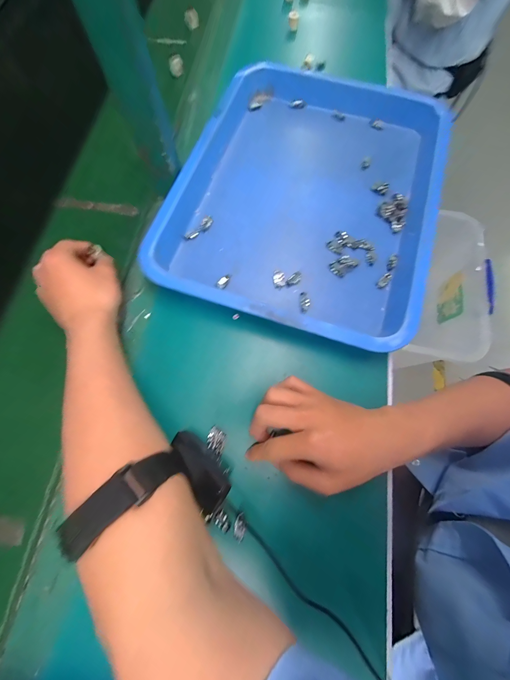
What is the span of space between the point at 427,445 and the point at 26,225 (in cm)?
70.8

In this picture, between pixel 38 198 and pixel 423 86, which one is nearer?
pixel 38 198

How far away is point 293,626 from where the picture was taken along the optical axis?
0.23 m

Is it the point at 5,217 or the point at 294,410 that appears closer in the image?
the point at 294,410

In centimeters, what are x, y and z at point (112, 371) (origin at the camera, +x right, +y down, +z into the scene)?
(-12.6, 2.8, 23.1)

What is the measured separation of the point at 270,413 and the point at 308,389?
0.06 meters

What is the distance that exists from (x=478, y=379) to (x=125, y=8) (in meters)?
0.52

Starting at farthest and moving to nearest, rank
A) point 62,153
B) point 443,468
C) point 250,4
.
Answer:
point 250,4 → point 62,153 → point 443,468

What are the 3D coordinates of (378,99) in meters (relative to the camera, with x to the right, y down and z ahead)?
(0.197, -0.385, 0.419)

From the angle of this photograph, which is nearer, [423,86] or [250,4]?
[250,4]

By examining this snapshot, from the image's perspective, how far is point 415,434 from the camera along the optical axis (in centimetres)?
26.2

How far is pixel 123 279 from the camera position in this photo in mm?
352

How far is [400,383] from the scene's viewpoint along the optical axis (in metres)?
1.12

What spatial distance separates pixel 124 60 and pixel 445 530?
0.55m

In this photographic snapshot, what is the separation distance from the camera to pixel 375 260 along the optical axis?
35.1cm

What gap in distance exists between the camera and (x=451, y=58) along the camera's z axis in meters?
0.75

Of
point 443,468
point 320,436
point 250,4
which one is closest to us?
point 320,436

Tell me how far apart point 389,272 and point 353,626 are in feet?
1.25

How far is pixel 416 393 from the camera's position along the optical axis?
1.10 meters

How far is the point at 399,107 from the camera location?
0.42 m

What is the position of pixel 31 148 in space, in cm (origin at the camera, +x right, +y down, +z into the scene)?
(-38.7, -33.3, 45.4)

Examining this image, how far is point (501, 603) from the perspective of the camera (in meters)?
0.17

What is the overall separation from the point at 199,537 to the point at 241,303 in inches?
8.55
